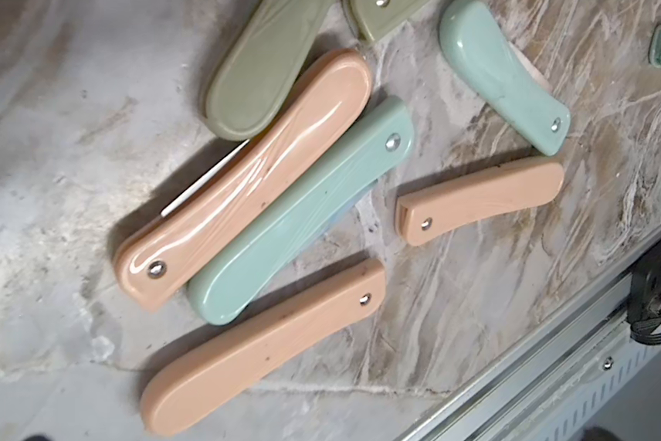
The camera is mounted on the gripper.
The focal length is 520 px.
Width-wise, the peach knife at (x=221, y=368) comes in at 21 mm.
The distance between the lens and the peach knife at (x=221, y=368) is 175 mm.
The maximum extent of the peach knife at (x=221, y=368) is roughly 97 mm.
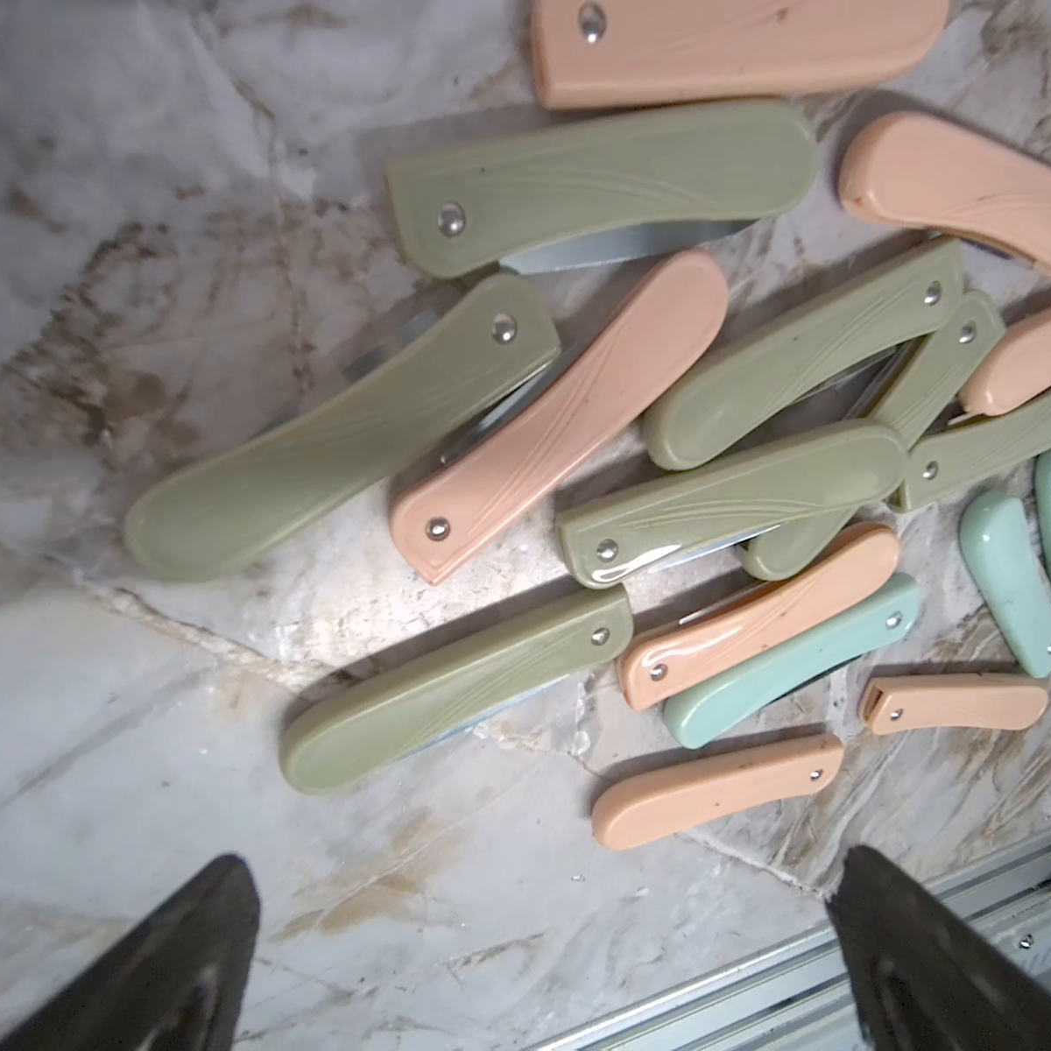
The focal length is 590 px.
Width-wise, the sage-green fruit knife at (x=436, y=694) comes in at 22 mm.
The distance between the lens and the sage green knife at (x=681, y=516) is 155 mm.
The maximum extent of the sage-green fruit knife at (x=436, y=694) is roughly 96 mm.
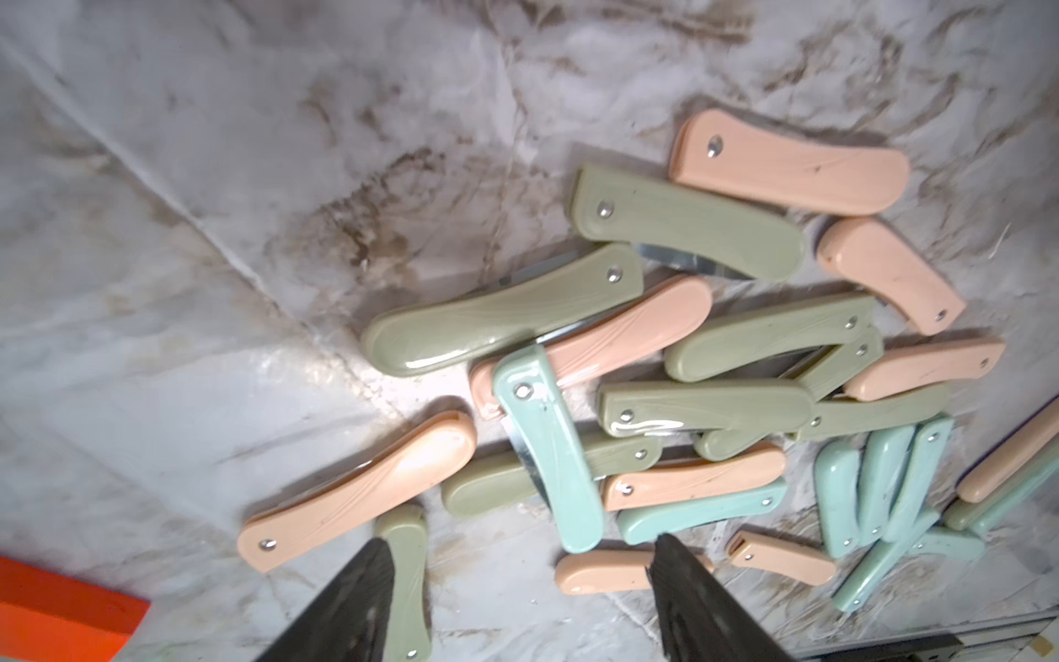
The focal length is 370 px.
Width-wise, the mint teal knife at (x=542, y=433) comes in at 23 mm.
The distance between the lens and the mint teal knife at (x=542, y=433) is 136 mm.
The maximum extent of the green knife at (x=421, y=338) is roughly 97 mm.
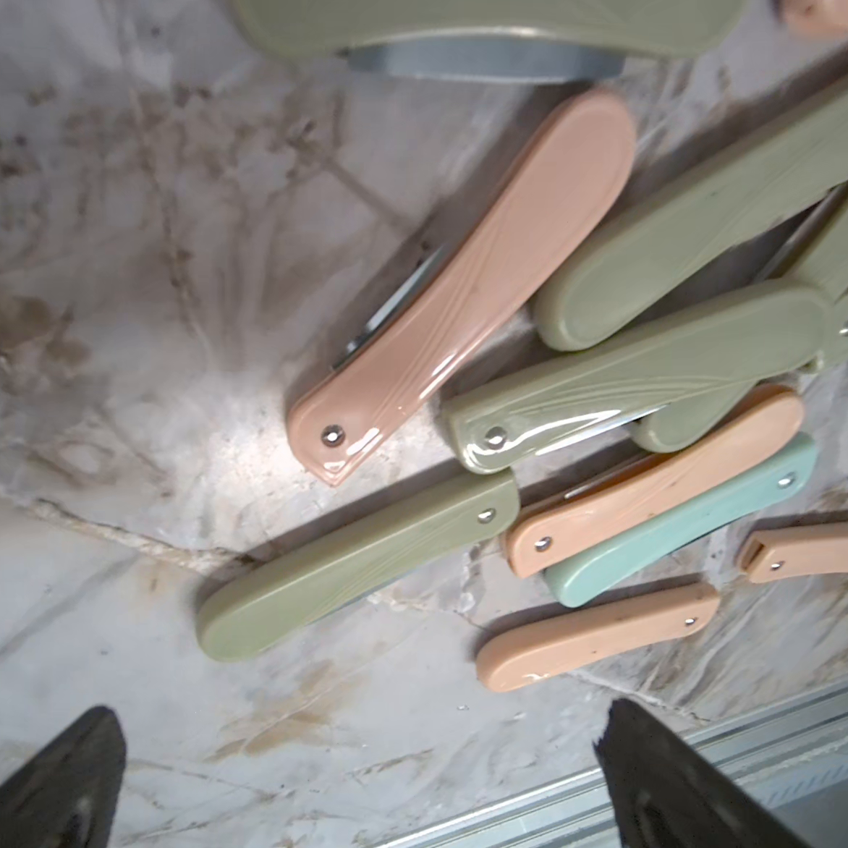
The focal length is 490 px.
The distance between the lens and the sage-green fruit knife at (x=460, y=511) is 135 mm.
